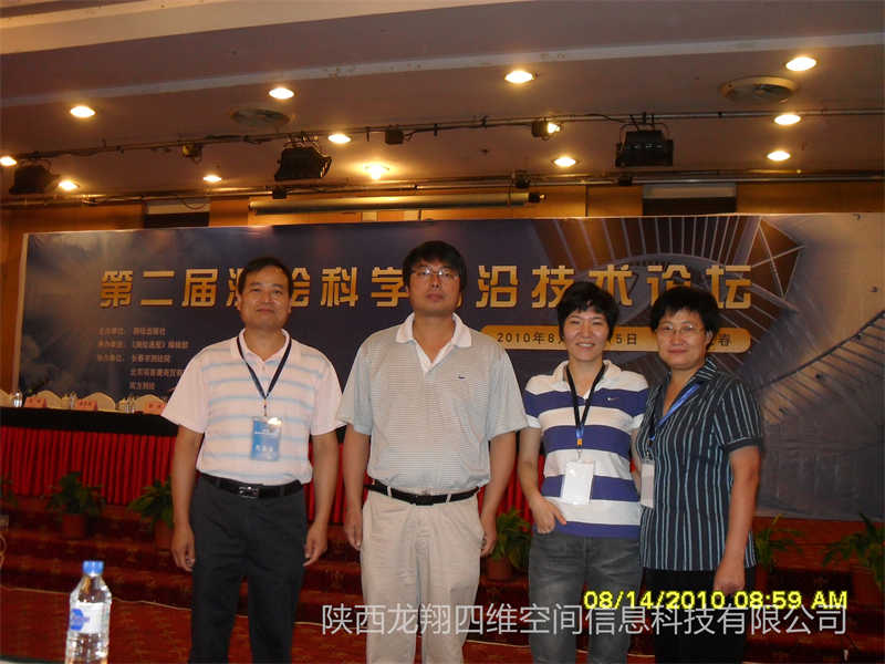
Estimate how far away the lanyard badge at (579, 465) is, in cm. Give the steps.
Opposite edges: (568, 369), (562, 502)
Real size ≈ 37.5 cm
Apparent size = √((568 - 562)² + (502 - 369)²) = 133 px
Focal length ≈ 900 px
Distance from the camera = focal length × real size / apparent size = 900 × 37.5 / 133 = 253.8 cm
